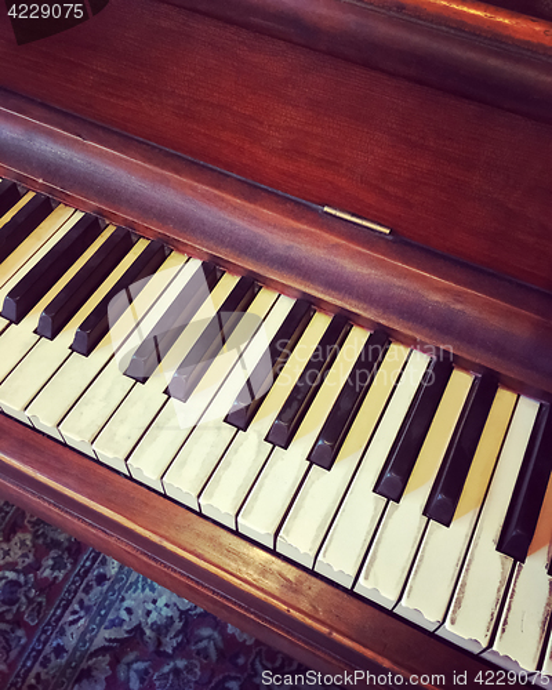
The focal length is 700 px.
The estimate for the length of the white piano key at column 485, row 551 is 0.14 m.
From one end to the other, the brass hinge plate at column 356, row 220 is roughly 0.04 m.
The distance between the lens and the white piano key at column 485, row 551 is 0.38 m.
